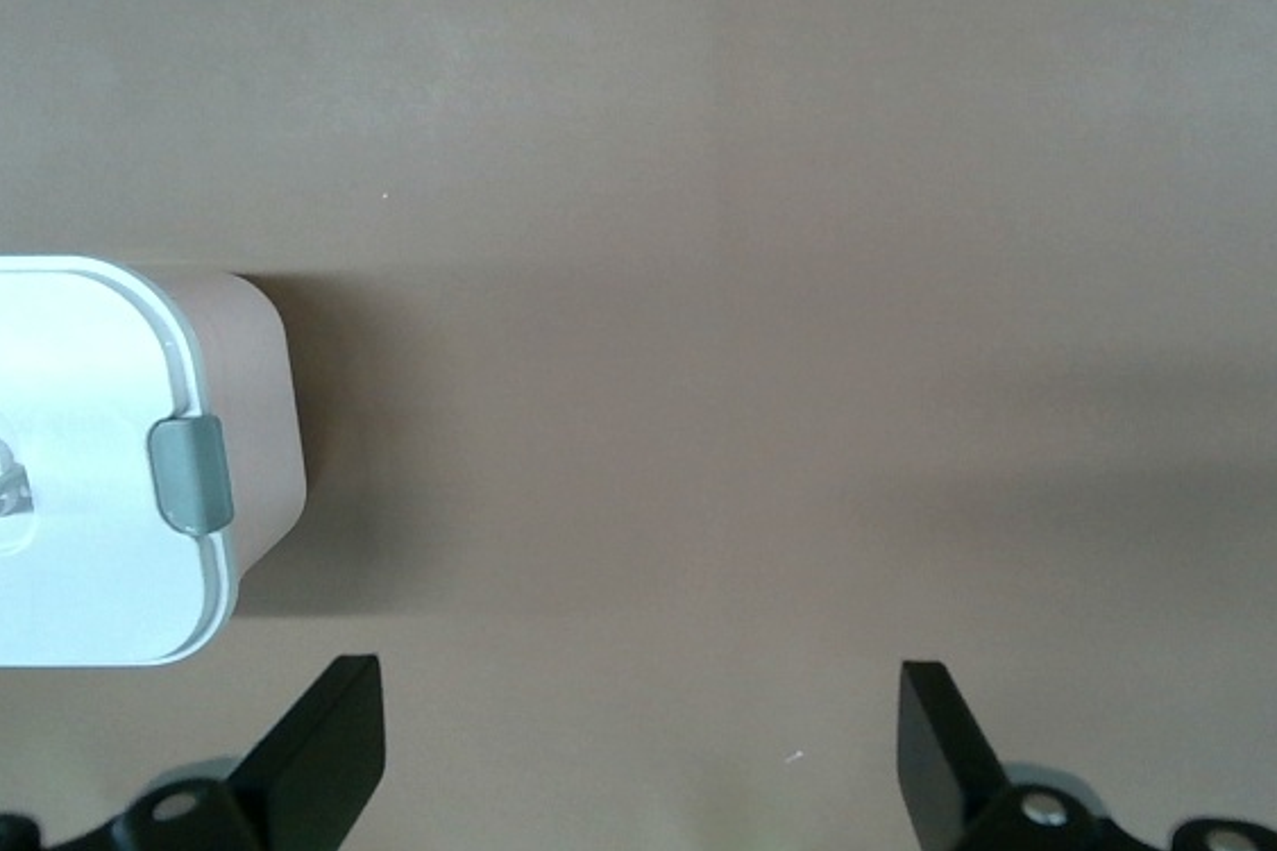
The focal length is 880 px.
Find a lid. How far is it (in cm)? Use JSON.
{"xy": [105, 566], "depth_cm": 47.8}
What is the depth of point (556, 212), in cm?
57.8
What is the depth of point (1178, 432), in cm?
57.7
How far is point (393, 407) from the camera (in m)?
0.615
